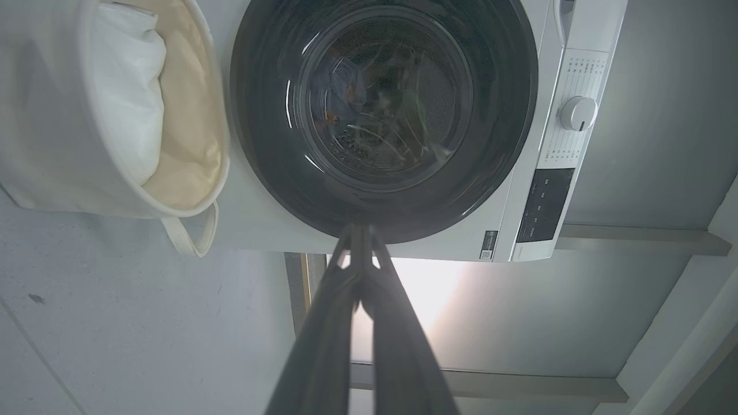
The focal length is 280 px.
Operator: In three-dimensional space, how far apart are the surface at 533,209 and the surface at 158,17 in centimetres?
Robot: 70.0
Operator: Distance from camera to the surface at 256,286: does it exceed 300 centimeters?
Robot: no
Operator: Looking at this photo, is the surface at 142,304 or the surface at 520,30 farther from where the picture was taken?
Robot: surface at 142,304
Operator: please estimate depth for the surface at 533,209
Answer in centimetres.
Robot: 52.4
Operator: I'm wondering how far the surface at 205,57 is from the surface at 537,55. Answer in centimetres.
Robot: 51.0
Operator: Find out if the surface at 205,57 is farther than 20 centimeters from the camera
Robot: yes
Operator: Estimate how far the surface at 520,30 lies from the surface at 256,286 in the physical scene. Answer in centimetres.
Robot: 117.7
